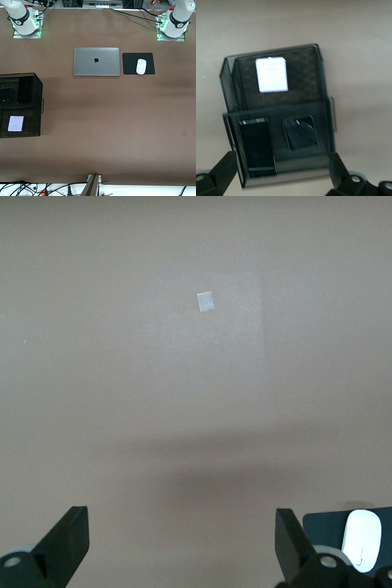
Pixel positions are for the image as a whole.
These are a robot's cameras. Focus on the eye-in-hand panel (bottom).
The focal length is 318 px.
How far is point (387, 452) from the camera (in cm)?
52.8
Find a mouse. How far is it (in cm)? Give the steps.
Location: (362, 551)
Opposite edges: (342, 537), (380, 543)
Apparent span = sqrt((380 - 342)^2 + (543 - 537)^2) = 38 px
Physical span: about 6.2 cm
Depth = focal length * physical span / apparent span = 318 * 6.2 / 38 = 51.9 cm
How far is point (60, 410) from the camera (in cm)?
56.0
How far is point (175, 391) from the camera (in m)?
0.543
